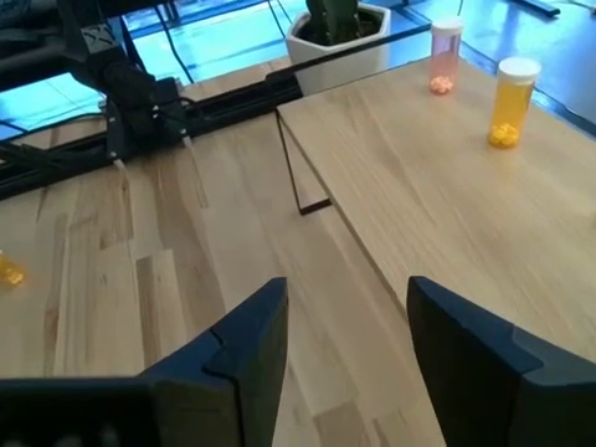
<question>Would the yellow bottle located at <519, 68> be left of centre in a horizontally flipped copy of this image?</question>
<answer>yes</answer>
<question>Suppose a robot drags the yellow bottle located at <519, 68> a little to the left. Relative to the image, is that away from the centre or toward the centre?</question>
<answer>toward the centre</answer>
